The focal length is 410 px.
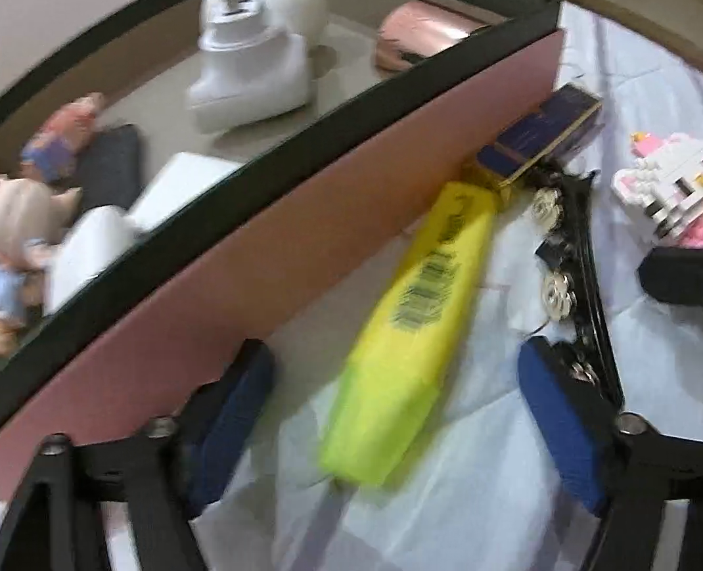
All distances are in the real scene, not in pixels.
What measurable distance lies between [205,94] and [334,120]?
95mm

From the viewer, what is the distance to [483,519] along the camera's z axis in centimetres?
9.5

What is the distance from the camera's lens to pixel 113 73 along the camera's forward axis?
215 mm

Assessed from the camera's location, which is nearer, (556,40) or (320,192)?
(320,192)

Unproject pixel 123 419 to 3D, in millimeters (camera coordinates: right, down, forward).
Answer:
(-70, 42, 104)

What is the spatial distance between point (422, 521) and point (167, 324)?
0.086m

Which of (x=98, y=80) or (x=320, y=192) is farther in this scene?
(x=98, y=80)

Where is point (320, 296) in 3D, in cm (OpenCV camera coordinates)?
(-1.1, 0.4, 13.6)

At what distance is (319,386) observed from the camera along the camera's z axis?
123 millimetres

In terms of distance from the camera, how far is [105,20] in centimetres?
18.8

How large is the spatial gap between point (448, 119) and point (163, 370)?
0.379 feet

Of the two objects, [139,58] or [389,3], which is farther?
[139,58]

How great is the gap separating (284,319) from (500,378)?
0.231 feet

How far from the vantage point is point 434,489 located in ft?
0.335

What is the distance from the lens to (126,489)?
6.3 cm

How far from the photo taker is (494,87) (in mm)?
123

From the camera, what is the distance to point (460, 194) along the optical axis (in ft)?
0.445

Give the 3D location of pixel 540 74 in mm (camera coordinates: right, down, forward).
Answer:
(76, -85, 136)

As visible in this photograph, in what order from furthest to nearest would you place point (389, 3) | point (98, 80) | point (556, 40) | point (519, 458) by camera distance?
1. point (98, 80)
2. point (389, 3)
3. point (556, 40)
4. point (519, 458)

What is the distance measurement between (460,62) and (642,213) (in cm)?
7.5

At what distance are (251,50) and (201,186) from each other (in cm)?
6.1

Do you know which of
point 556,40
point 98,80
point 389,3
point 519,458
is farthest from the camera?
point 98,80

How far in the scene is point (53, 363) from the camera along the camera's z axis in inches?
3.08
